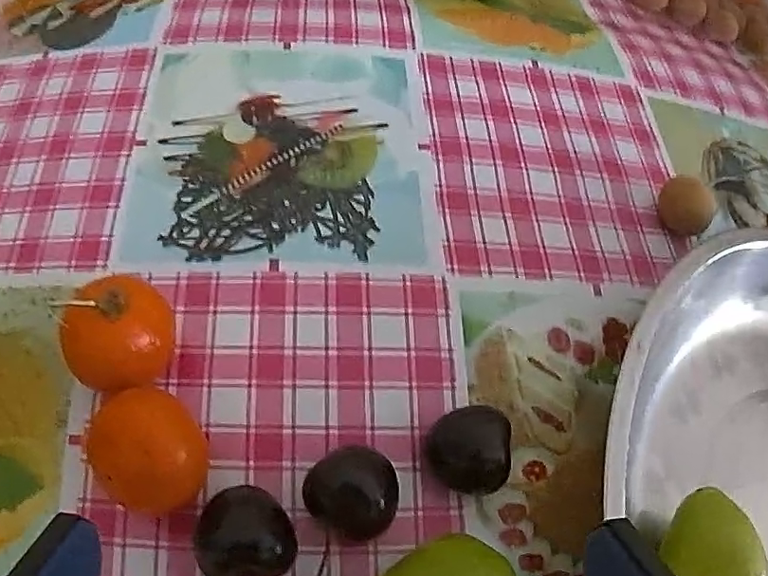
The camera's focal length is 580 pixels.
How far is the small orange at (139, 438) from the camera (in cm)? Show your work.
Physical size ~ 3.6 cm
Edge pixels: (112, 395), (181, 505)
Apparent size = sqrt((181 - 112)**2 + (505 - 395)**2) = 130 px
Distance from the camera = focal length * physical size / apparent size = 580 * 3.6 / 130 = 16.1 cm
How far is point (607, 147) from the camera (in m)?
0.246
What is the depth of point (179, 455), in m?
0.150
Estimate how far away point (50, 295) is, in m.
0.197
